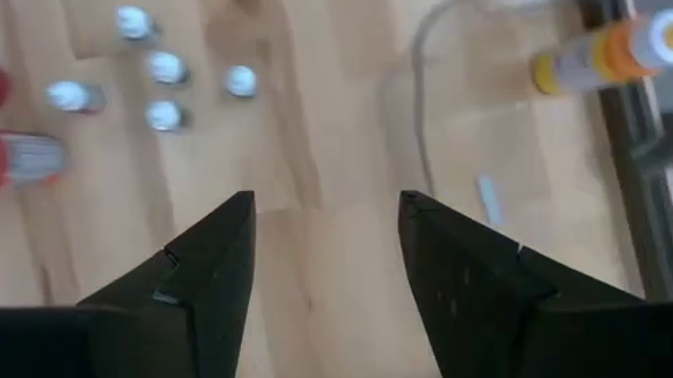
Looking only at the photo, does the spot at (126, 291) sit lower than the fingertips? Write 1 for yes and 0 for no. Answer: 1
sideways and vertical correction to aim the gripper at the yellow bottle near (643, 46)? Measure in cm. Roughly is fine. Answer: 17 to the right, 2 up
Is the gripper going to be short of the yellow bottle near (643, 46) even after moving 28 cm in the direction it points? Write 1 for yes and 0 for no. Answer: 0
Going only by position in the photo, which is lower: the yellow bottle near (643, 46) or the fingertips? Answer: the fingertips
